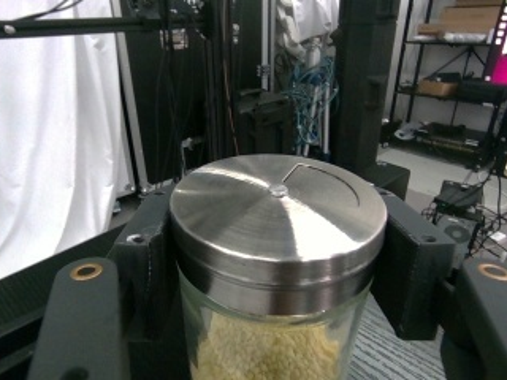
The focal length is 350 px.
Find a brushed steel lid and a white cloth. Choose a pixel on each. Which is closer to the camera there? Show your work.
Brushed steel lid: pixel (279, 217), depth ≈ 7.7 cm
White cloth: pixel (13, 154), depth ≈ 145.0 cm
Compare the depths: 7.7 < 145.0
Closer: brushed steel lid
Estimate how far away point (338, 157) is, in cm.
234.8
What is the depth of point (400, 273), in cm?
7.7
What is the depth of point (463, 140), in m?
2.470
